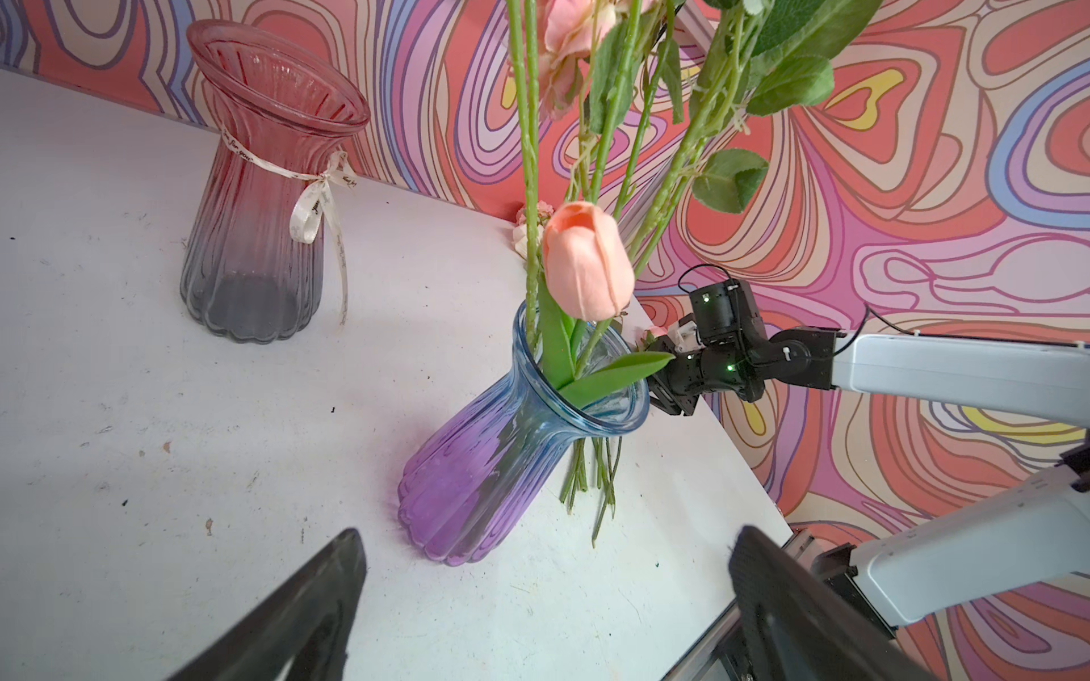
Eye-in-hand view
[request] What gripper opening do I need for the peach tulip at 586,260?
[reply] 3 centimetres.
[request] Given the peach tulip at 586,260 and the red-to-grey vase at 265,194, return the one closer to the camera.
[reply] The peach tulip.
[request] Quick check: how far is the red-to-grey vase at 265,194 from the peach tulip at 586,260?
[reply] 26 centimetres.
